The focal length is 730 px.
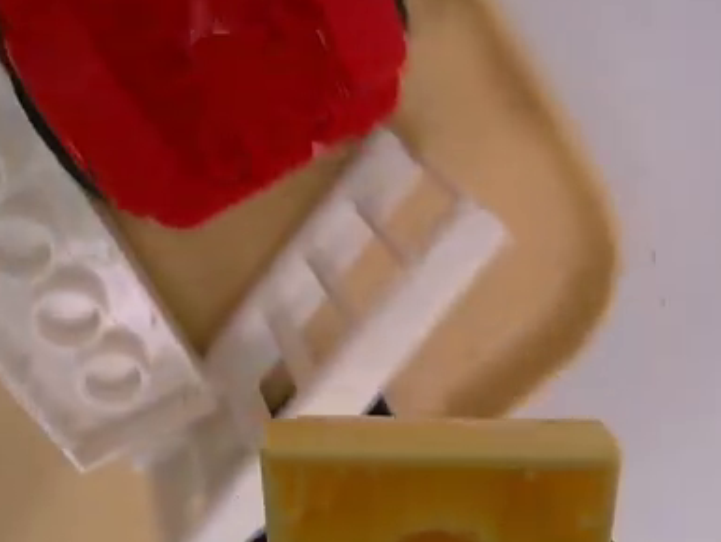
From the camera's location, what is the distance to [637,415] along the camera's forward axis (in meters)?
0.221

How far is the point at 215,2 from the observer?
0.113 metres

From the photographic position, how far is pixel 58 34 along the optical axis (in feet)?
0.367

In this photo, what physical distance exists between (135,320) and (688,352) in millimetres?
161

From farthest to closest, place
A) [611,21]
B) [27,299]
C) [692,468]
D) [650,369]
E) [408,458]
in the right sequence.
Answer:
[692,468] → [650,369] → [611,21] → [27,299] → [408,458]

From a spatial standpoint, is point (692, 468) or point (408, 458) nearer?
point (408, 458)

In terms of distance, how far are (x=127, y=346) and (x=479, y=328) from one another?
8.6cm

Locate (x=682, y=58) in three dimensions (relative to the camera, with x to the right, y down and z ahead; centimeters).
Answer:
(8.0, -5.3, 17.5)

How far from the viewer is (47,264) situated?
13.8 cm

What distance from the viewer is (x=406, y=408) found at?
7.55 inches

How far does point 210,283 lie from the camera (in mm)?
162

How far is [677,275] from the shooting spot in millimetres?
203

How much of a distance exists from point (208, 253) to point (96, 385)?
0.115 feet

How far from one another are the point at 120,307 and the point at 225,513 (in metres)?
0.045

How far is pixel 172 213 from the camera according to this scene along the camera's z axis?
0.124 meters

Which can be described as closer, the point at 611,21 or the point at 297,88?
the point at 297,88

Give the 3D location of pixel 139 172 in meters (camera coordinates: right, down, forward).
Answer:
(-0.035, -0.015, 0.120)

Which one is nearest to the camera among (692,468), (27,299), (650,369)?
(27,299)

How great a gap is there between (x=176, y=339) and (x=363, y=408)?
4.5 cm

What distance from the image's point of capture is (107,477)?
177 millimetres

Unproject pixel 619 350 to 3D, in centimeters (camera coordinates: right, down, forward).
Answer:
(7.6, 2.3, 20.8)

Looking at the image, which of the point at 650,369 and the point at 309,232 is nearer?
the point at 309,232

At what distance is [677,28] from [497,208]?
6.2cm
